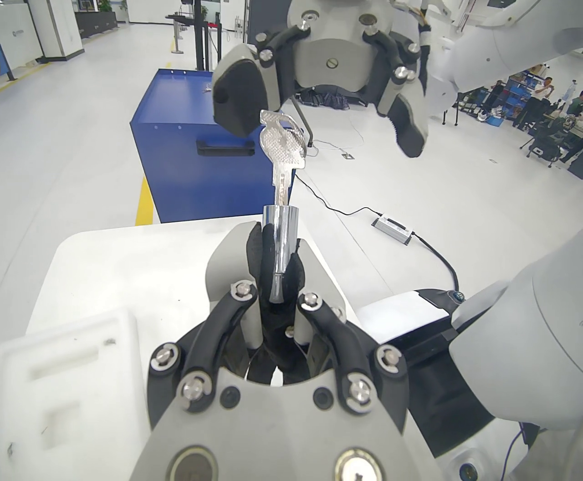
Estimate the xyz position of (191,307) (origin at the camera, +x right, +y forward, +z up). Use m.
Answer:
(-0.170, 0.417, -0.122)

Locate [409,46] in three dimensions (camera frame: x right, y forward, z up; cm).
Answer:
(8.7, 13.5, 13.2)

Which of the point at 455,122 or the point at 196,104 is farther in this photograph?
the point at 455,122

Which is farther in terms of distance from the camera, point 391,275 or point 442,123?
point 442,123

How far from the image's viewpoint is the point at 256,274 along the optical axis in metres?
0.102

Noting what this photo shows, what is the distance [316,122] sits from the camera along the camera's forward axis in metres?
3.387

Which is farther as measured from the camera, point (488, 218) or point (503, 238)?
point (488, 218)

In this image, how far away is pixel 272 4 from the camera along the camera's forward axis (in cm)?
264.8

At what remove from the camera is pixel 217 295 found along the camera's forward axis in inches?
3.64

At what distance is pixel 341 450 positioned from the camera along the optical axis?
0.155ft

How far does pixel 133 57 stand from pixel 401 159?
18.264ft

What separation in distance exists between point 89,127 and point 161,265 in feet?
8.936

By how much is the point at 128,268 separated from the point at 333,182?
6.520 feet

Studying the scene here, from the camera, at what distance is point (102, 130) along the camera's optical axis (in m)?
2.129

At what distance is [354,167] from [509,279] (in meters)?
2.318

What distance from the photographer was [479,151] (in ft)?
11.268

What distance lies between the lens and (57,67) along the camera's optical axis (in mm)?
3501
